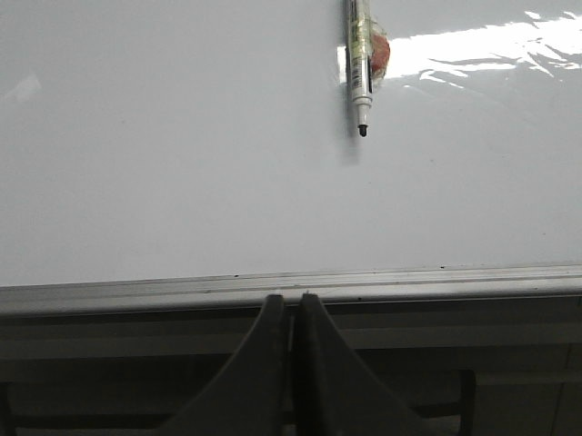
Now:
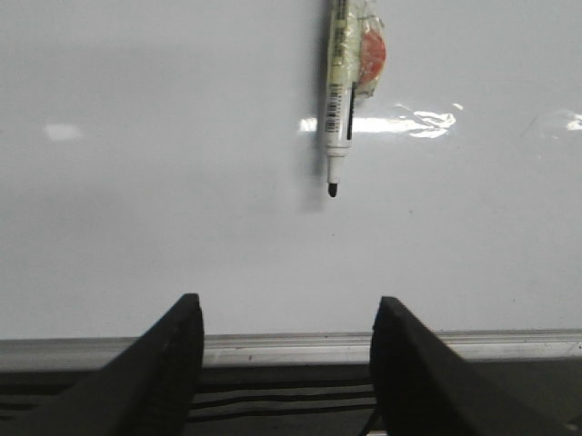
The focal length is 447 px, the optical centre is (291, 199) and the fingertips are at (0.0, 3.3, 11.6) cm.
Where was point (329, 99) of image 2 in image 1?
[353, 68]
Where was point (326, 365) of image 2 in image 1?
[378, 300]
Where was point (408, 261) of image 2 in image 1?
[437, 201]
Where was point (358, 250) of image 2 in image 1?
[392, 193]
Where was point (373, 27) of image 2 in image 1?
[377, 31]
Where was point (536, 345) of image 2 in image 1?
[579, 275]
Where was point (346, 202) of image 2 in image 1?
[377, 154]
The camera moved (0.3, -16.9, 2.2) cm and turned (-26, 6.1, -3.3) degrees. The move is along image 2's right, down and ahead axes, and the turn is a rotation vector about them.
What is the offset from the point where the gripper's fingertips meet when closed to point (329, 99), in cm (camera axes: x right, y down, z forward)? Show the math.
Same point in image 1: (353, 68)
Lens distortion: small
Without the rotation = (353, 68) rotated by (26, -6.1, 3.3) degrees = (332, -200)
Shift in y = -200 - 99 = -299 px
Pixels from centre = -200 - 199 = -399 px
Depth = (focal length · move down - pixels from centre · move ahead) / shift = (447 · (-16.9) - (-399) · 2.2) / (-299) = (-7554.3 - (-877.8)) / (-299) = -6676.5 / (-299) = 22.3 cm
Right of the camera = (x - centre x) · depth / focal length = (329 - 291) · 22.3 / 447 = 1.9 cm
Down from the camera = (y - centre y) · depth / focal length = (99 - 199) · 22.3 / 447 = -5.0 cm
From the fingertips = (right, down, depth) - fingertips = (1.9, -5.0, 22.3) - (0.0, 3.3, 11.6) = (1.9, -8.3, 10.7) cm
Between the fingers? no
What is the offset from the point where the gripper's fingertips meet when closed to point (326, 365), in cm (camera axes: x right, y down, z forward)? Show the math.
Same point in image 1: (378, 300)
Lens distortion: small
Without the rotation = (378, 300) rotated by (26, -6.1, 3.3) degrees = (329, 97)
Shift in y = 97 - 365 = -268 px
Pixels from centre = 97 - 199 = -102 px
Depth = (focal length · move down - pixels from centre · move ahead) / shift = (447 · (-16.9) - (-102) · 2.2) / (-268) = (-7554.3 - (-224.4)) / (-268) = -7329.9 / (-268) = 27.4 cm
Right of the camera = (x - centre x) · depth / focal length = (326 - 291) · 27.4 / 447 = 2.1 cm
Down from the camera = (y - centre y) · depth / focal length = (365 - 199) · 27.4 / 447 = 10.2 cm
From the fingertips = (right, down, depth) - fingertips = (2.1, 10.2, 27.4) - (0.0, 3.3, 11.6) = (2.1, 6.9, 15.8) cm
Between the fingers? no
